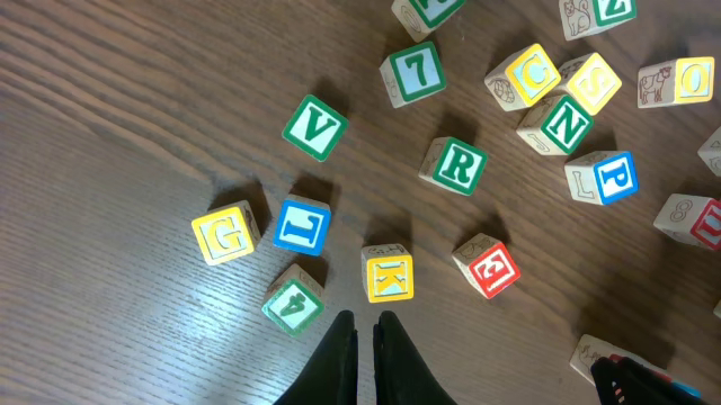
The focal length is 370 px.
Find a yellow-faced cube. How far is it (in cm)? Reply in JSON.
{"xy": [589, 79], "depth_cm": 23.8}
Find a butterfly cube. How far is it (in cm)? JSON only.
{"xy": [294, 307], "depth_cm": 23.2}
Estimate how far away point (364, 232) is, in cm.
26.3
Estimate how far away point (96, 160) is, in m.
0.233
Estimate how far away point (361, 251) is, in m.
0.262
